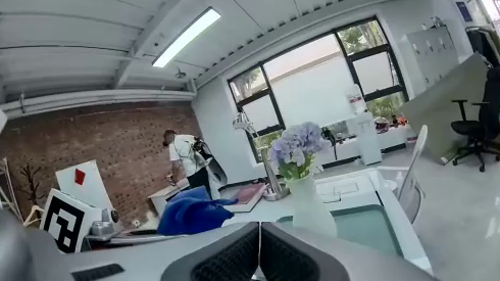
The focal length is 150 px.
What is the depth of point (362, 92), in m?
2.61
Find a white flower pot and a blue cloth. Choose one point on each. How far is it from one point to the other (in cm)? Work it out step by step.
White flower pot: pixel (311, 215), depth ≈ 31.8 cm
Blue cloth: pixel (191, 213), depth ≈ 18.3 cm
Offset in the image plane ≈ 20.9 cm
Depth offset = 31.8 - 18.3 = 13.5 cm
Straight-line distance = √(offset in the image plane² + depth offset²) = √(20.9² + 13.5²) = 24.9 cm
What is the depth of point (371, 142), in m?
2.19
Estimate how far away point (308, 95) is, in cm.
301.8
